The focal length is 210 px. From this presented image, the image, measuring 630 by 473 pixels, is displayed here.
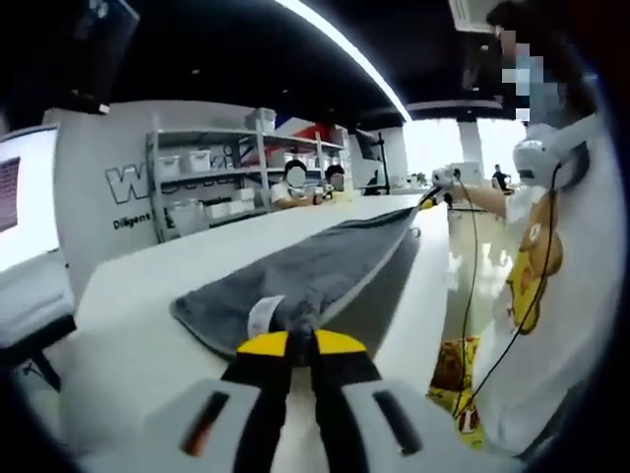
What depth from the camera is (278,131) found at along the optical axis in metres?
3.872

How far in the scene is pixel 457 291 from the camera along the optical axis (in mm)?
1605

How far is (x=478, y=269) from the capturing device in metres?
1.860

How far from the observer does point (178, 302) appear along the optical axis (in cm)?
27.4

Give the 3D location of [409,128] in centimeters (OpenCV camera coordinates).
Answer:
(294.0, -315.2, 494.5)

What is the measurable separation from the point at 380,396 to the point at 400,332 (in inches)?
6.53

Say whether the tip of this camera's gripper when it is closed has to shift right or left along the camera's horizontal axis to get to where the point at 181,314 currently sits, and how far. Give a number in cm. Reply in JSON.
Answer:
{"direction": "left", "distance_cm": 19.4}

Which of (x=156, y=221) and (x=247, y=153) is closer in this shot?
(x=156, y=221)

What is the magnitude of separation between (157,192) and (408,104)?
230.72 inches

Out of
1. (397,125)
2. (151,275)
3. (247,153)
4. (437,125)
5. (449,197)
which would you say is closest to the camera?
(151,275)

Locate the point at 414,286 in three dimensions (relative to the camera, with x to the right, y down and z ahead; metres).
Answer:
(0.161, 0.076, 0.281)

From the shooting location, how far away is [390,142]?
17.726 feet

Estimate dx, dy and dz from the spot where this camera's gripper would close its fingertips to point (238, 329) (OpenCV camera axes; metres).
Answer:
(-0.076, 0.052, 0.078)

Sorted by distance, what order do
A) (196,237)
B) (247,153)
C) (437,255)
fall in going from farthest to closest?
(247,153) > (196,237) > (437,255)

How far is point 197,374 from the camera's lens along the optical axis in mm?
153

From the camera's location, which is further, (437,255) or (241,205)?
(241,205)

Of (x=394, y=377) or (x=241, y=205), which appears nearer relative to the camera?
(x=394, y=377)

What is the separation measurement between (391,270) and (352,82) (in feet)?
13.685

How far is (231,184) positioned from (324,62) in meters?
2.479

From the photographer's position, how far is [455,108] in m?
3.952

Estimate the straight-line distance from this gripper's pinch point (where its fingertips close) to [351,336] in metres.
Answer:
0.110

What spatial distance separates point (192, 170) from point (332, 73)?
282.6 cm

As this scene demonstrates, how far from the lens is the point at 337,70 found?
265.7 cm

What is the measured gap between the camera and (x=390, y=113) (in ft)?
15.524

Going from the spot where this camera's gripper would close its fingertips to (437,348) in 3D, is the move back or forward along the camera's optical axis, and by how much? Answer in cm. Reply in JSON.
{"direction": "forward", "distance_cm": 3.0}

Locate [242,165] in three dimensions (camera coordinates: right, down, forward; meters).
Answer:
(-1.099, -1.168, 3.131)

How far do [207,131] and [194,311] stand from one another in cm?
252.3
